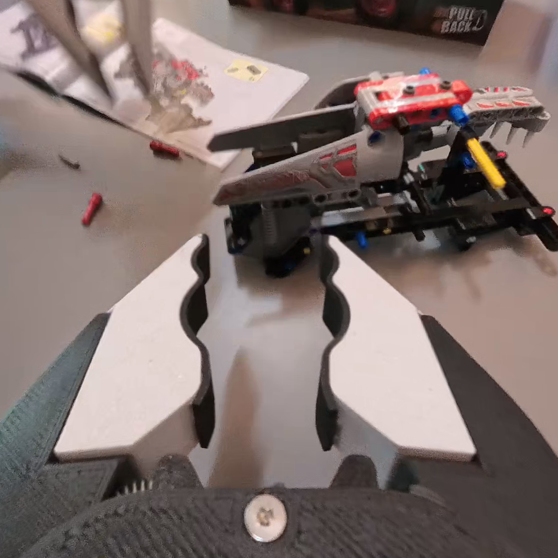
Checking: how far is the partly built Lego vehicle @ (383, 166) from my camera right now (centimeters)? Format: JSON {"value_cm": 15.9}
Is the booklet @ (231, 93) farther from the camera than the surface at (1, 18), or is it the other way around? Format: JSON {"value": "surface at (1, 18)"}
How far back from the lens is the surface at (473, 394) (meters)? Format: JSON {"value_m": 0.074}
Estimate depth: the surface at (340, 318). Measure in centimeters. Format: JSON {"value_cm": 9.9}
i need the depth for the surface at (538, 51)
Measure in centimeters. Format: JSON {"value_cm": 30.5}
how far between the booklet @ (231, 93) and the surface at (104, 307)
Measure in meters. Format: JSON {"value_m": 0.212}
